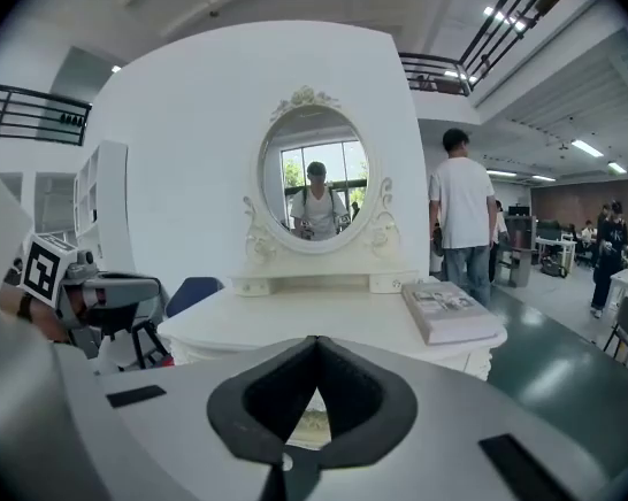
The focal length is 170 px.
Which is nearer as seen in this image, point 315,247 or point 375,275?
point 375,275

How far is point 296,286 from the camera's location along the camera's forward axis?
28.34 inches

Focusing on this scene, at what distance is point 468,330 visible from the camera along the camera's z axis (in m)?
0.261

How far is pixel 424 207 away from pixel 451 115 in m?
2.355

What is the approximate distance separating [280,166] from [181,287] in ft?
2.883

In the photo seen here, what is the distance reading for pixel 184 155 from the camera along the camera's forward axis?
76.6 centimetres

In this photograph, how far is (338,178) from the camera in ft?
2.195

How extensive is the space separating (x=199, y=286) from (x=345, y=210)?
2.771 ft

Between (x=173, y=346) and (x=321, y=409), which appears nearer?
(x=321, y=409)

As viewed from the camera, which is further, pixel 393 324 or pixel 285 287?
pixel 285 287

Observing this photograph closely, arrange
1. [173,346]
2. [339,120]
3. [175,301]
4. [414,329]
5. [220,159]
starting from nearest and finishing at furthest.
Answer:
[414,329] < [173,346] < [339,120] < [220,159] < [175,301]

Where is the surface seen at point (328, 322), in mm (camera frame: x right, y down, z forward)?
(38, 191, 438)

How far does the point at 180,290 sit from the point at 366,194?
1.107 metres

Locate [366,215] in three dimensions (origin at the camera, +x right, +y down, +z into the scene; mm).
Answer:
(202, -136, 645)

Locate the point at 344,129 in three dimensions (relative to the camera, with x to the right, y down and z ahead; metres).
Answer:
(0.123, -0.498, 0.619)

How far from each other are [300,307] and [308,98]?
81.4 cm

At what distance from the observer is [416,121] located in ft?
1.851

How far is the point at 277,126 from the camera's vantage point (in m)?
0.649

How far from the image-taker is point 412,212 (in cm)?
61.7

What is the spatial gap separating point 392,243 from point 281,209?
481mm

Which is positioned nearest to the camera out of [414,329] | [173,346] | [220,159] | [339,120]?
[414,329]

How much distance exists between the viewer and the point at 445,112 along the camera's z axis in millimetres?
1588

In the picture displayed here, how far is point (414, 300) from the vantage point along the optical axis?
1.367 ft
